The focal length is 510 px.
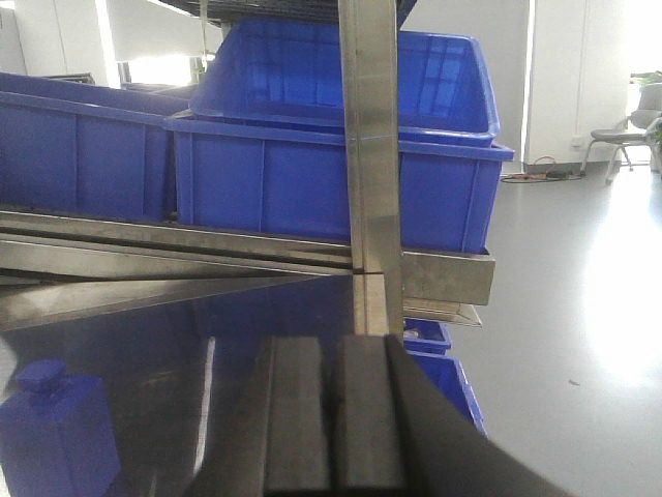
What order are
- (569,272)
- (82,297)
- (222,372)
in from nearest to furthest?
(222,372) → (82,297) → (569,272)

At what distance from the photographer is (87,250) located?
26.48 inches

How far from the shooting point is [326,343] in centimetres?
48.2

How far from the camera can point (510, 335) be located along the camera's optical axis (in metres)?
1.79

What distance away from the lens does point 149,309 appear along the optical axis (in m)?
0.58

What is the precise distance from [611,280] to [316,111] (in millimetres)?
1767

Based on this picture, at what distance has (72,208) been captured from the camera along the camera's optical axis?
2.522ft

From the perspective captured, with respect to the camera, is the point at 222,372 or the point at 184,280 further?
the point at 184,280

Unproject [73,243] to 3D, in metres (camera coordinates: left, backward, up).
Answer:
(0.337, -0.684, -0.016)

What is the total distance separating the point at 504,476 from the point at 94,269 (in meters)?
0.69

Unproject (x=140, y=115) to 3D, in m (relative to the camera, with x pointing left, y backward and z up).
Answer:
(0.267, -0.728, 0.164)

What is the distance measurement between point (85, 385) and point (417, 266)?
461 mm

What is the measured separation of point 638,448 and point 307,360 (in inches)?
56.24

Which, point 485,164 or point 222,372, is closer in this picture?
point 222,372

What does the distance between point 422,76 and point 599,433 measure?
1.01 m

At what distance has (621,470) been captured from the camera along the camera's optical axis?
117.2 cm

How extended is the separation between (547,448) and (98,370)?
3.801ft

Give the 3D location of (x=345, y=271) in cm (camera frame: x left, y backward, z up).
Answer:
(-2.1, -67.2, -5.2)

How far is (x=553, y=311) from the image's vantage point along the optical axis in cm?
194.9

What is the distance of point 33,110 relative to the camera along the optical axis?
2.390ft

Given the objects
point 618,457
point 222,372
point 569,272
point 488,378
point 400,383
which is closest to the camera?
point 400,383

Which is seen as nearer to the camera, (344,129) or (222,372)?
(222,372)

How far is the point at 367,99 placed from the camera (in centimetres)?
59.3
